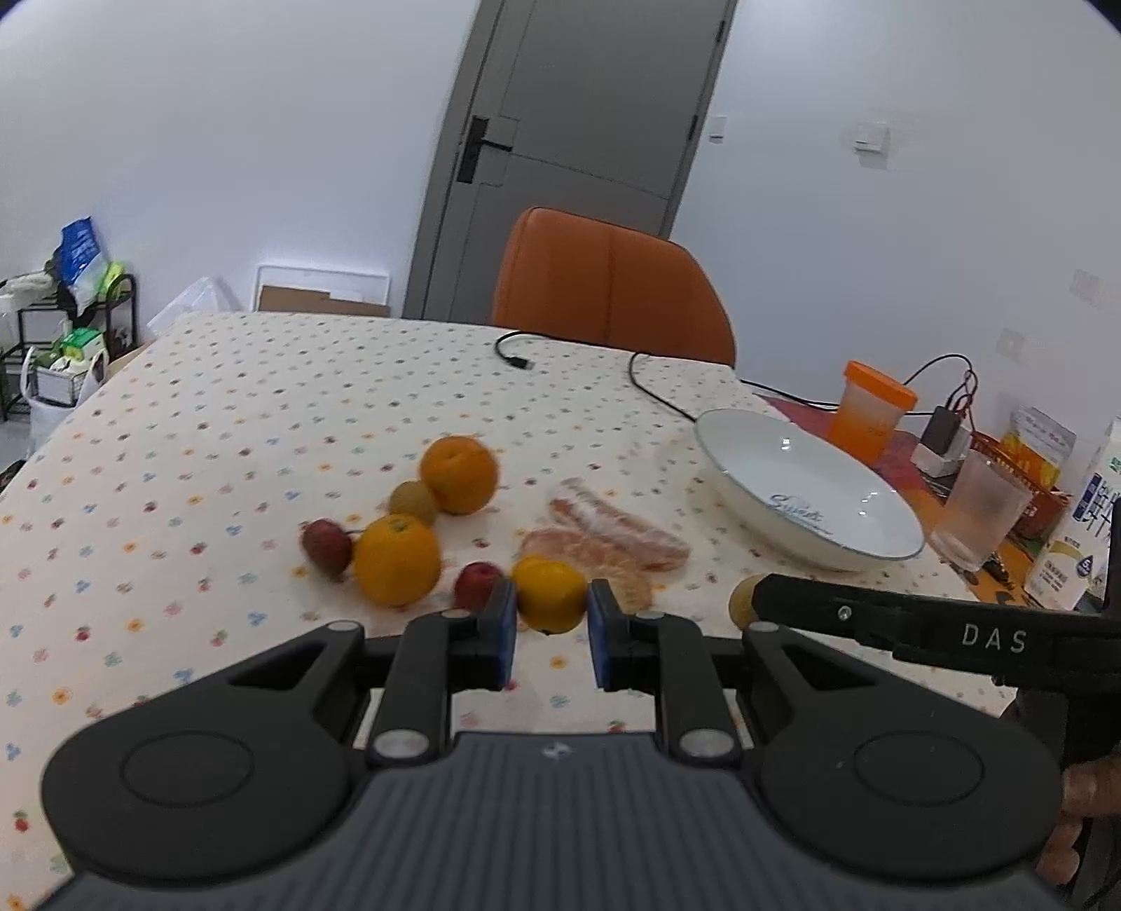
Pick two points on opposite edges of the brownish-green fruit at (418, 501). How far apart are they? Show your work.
Actual size: about 2.4 cm
Opposite edges: (392, 493), (438, 507)
Size in pixels = sqrt((438 - 392)^2 + (507 - 493)^2) = 48 px
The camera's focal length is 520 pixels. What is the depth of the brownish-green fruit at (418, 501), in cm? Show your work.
Distance from the camera = focal length * actual size / size in pixels = 520 * 2.4 / 48 = 26.0 cm
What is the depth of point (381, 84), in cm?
121.6
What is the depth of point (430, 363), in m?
0.447
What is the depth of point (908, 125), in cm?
78.7
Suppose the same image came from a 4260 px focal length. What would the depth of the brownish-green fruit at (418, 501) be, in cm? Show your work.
Distance from the camera = focal length * actual size / size in pixels = 4260 * 2.4 / 48 = 213.0 cm
